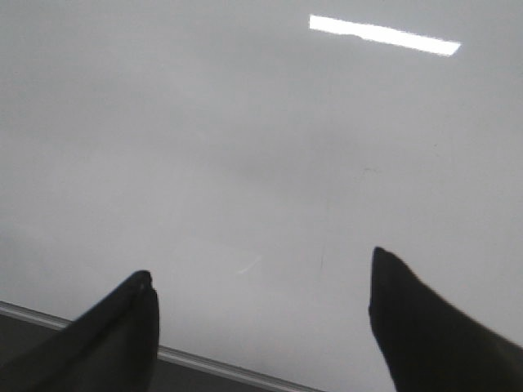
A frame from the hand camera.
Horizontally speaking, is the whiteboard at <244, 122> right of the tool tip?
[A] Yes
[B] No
B
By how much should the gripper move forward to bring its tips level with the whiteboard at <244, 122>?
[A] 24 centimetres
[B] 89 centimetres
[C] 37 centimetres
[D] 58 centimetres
A
